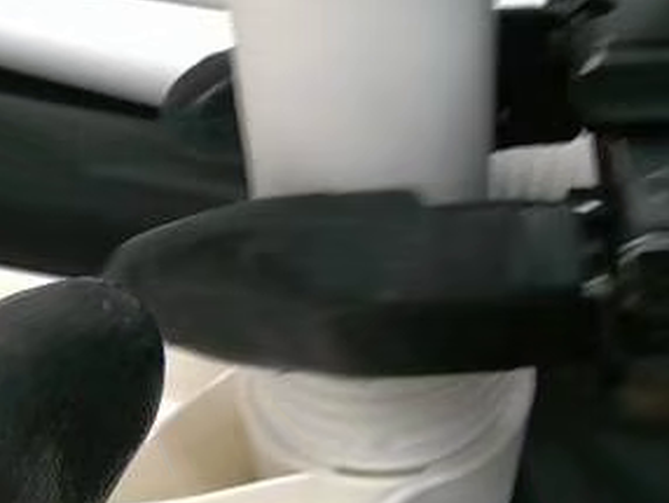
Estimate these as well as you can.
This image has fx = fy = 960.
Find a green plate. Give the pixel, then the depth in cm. green plate not visible
